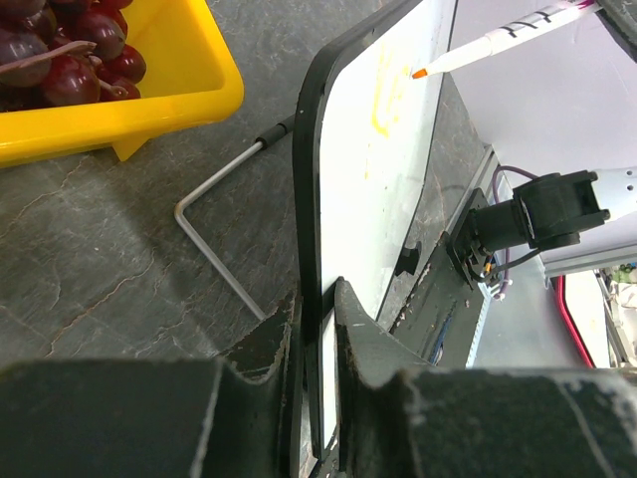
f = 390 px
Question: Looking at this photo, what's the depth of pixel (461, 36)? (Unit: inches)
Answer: It's about 27 inches away.

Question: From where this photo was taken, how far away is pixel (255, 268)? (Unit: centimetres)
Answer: Maybe 25 centimetres.

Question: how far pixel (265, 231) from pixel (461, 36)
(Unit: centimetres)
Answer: Roughly 63 centimetres in a straight line.

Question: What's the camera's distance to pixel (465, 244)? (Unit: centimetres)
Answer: Its depth is about 50 centimetres.

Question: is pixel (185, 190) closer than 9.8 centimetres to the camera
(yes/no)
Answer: no

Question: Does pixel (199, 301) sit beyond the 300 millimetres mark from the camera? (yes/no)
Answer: no

